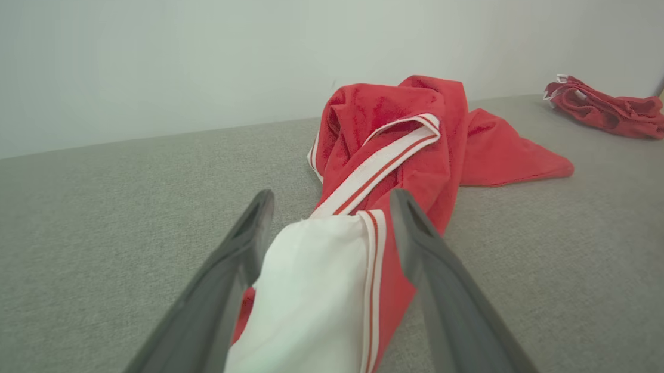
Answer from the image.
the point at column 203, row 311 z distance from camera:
6.3 cm
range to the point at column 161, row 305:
16.9 cm
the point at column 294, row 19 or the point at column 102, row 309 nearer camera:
The point at column 102, row 309
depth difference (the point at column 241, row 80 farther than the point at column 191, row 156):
21.4 cm
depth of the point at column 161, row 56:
45.7 cm
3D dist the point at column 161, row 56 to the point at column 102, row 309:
43.2 cm
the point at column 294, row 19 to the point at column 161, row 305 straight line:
49.5 cm
